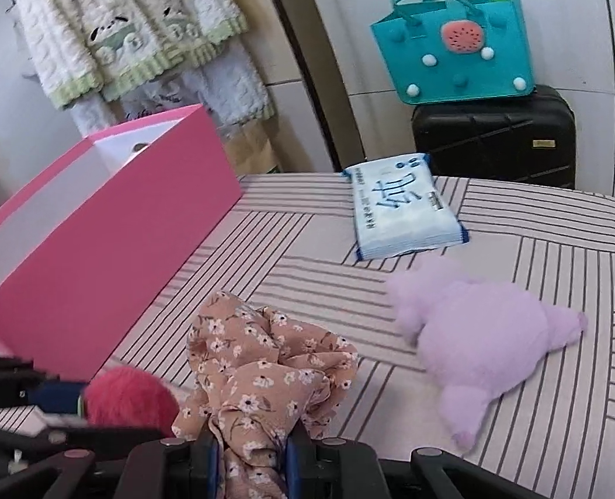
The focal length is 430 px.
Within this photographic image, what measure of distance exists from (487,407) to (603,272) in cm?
14.9

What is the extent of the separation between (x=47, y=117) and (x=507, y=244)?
5.285ft

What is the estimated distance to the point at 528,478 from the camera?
164 mm

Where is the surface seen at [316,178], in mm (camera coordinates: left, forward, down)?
(-11, 448, -73)

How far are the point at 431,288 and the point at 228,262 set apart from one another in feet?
0.634

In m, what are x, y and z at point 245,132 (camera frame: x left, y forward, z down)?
(0.177, 1.262, -0.352)

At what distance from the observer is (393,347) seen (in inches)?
9.88

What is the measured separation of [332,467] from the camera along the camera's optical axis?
0.092m

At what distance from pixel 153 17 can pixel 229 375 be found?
43.82 inches

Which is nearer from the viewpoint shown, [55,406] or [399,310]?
[55,406]

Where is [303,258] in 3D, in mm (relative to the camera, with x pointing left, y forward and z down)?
(3, 345, 7)

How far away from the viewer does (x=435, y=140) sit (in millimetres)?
864

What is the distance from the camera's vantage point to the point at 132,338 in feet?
1.065

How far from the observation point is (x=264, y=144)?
1305 mm

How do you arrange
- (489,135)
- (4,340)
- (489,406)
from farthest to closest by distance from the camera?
1. (489,135)
2. (4,340)
3. (489,406)

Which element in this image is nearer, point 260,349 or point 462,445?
point 260,349

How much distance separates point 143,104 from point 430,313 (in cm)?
156.2

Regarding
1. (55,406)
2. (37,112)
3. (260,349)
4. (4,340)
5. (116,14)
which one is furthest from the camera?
(37,112)

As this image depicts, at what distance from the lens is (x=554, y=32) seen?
78.1 cm

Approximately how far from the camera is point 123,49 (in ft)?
2.996

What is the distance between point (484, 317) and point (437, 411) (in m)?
0.054

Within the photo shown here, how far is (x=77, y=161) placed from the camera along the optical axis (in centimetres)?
48.6

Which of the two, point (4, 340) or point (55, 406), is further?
point (4, 340)
